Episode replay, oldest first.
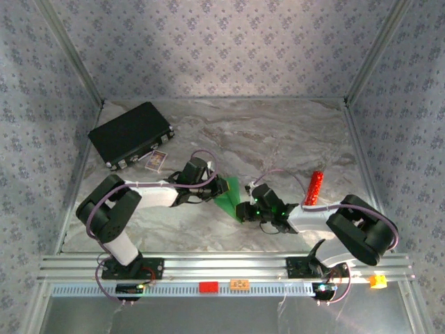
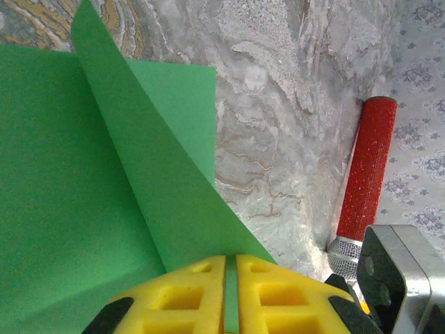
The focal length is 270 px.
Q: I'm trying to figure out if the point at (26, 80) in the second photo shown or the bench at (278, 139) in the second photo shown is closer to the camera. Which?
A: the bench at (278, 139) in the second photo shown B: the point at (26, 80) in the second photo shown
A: B
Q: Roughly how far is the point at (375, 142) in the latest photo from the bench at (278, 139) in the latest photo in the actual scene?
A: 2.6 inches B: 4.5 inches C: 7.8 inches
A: C
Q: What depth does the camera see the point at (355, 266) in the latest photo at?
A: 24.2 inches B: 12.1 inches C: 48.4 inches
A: B
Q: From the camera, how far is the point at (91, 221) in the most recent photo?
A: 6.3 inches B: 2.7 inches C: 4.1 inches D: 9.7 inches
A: C
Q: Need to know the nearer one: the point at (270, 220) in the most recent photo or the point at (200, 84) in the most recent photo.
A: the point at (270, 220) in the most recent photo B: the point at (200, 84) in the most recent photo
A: B
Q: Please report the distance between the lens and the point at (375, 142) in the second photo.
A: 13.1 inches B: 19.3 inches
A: A
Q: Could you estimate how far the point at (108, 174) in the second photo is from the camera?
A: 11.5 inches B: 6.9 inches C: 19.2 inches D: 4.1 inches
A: D
